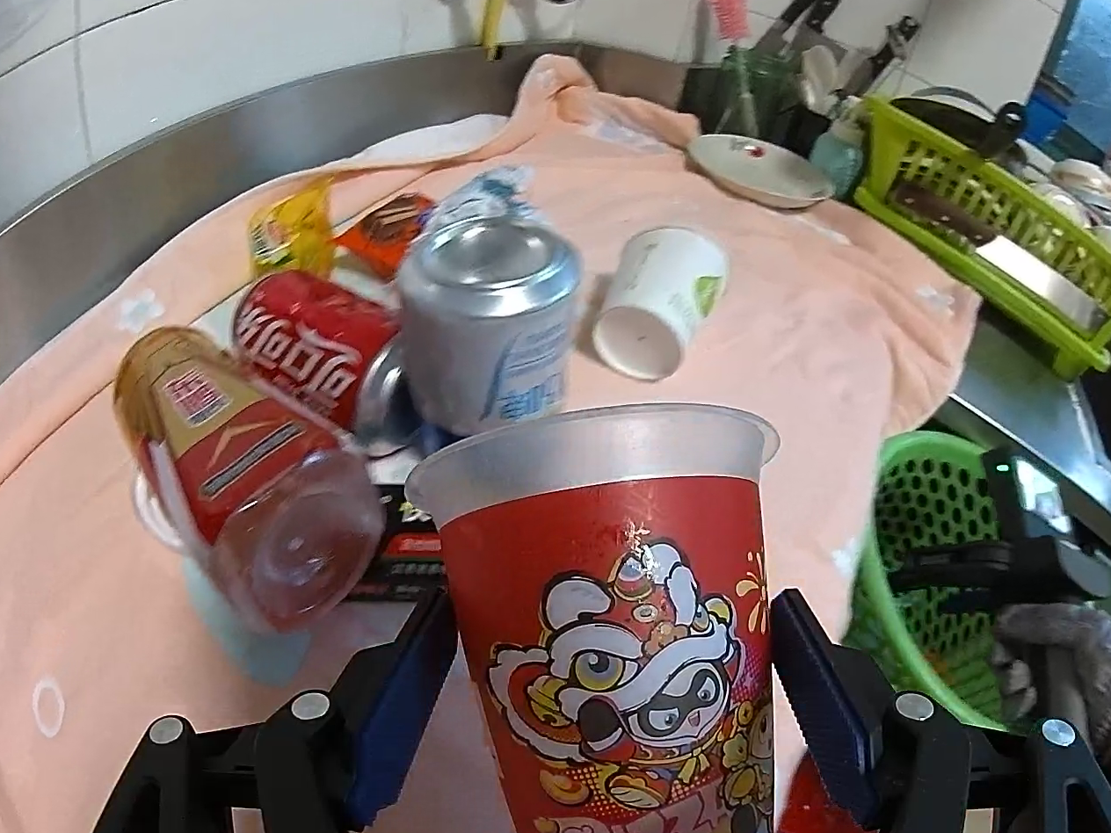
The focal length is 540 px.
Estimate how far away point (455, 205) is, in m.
0.290
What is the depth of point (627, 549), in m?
0.089
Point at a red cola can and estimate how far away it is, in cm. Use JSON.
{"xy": [302, 337], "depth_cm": 20.5}
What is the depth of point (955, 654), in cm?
44.8
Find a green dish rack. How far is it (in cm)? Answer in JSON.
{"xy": [1005, 232], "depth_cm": 44.9}
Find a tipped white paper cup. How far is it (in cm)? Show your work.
Position in the image: (663, 302)
Edge pixels: (611, 279), (701, 324)
Size in the image = √((701 − 611)² + (324 − 279)²) = 101 px
True size ≈ 5.7 cm
Distance from the camera = focal length × true size / size in the image = 540 × 5.7 / 101 = 30.5 cm
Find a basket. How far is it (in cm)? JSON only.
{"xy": [926, 504], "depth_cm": 44.6}
